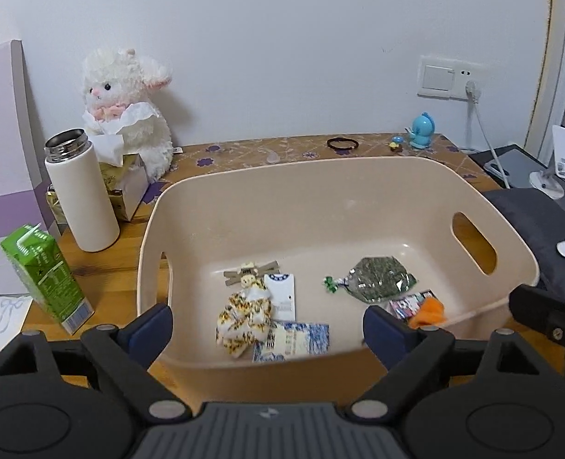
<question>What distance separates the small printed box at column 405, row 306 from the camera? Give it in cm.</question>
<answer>31.1 centimeters.</answer>
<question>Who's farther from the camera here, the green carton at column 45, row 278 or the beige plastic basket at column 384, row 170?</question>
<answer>The beige plastic basket.</answer>
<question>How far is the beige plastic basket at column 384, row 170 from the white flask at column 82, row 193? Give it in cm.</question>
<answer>34.7 centimeters.</answer>
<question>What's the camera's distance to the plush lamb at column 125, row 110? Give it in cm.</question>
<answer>47.4 centimeters.</answer>
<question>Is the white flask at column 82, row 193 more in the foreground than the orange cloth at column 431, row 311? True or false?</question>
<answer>False.</answer>
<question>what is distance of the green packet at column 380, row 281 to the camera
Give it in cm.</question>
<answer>33.6 centimeters.</answer>
